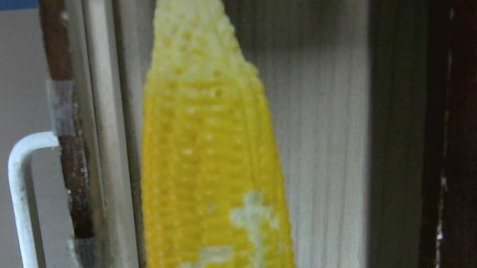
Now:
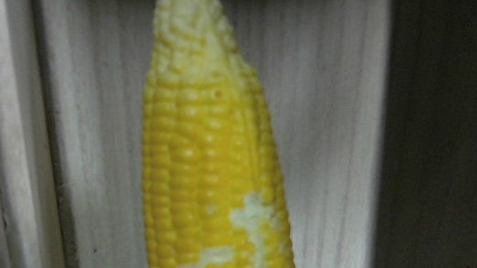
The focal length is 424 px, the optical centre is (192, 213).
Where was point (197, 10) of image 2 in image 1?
moved
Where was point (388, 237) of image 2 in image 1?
[380, 220]
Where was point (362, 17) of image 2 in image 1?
[348, 57]
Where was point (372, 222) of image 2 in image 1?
[366, 209]
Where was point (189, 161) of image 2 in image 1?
moved
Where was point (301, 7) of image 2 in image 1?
[303, 53]
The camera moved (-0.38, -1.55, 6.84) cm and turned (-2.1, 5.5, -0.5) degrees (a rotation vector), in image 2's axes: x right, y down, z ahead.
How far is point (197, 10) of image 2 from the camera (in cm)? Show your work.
Same point in image 1: it moved, so can't triangulate
Depth ≈ 11.7 cm
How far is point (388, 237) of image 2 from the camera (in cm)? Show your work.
Same point in image 1: (380, 220)
Lens distortion: small
Corrected for the turn = (380, 220) rotated by (2.1, -5.5, 0.5) degrees = (333, 206)
Parallax in x = 333 - 388 = -55 px
Pixels from centre = 333 - 192 = 141 px
Depth = (focal length × move right - pixels from centre × move ahead) / parallax = (424 × (-0.38) - 141 × 6.84) / (-55) = (-161.12 - 964.44) / (-55) = -1125.56 / (-55) = 20.5 cm
